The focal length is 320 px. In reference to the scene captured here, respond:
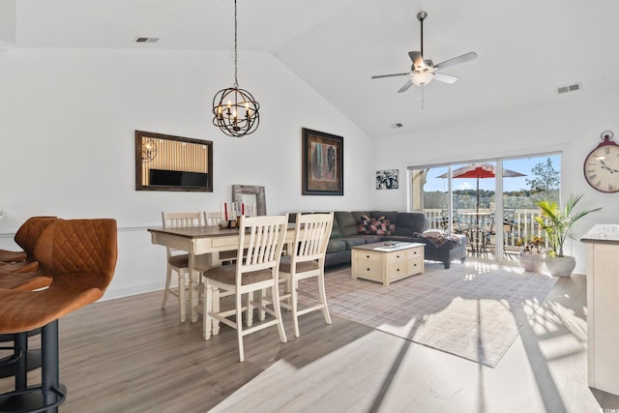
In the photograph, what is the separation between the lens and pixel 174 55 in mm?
4207

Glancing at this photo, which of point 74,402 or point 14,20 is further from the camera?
point 14,20

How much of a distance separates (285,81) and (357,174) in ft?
8.42

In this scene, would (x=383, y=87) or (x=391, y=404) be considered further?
(x=383, y=87)

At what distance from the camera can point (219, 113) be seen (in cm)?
307

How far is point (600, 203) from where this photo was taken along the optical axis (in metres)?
4.66

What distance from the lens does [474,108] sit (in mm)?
5586

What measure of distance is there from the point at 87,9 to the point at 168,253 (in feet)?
7.71

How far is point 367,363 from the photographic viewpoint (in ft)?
7.22

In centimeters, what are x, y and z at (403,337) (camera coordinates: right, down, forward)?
(76, 106, 259)

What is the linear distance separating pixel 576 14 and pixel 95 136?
18.2 ft

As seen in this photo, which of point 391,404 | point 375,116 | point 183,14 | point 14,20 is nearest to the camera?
point 391,404

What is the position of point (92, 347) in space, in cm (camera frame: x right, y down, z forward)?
(-166, 108, 244)

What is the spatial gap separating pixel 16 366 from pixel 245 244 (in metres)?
1.44

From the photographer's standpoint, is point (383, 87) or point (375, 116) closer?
point (383, 87)

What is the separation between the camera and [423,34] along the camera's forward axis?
13.8 feet

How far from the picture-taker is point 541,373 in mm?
2049

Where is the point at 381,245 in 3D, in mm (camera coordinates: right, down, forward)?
(1102, 591, 4898)

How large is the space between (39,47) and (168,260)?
2.57 metres

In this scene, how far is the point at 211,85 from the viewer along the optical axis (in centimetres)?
458

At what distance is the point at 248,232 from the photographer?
246cm

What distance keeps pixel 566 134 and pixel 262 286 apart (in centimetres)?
529

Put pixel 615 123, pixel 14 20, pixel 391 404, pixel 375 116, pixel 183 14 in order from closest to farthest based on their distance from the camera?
pixel 391 404
pixel 14 20
pixel 183 14
pixel 615 123
pixel 375 116
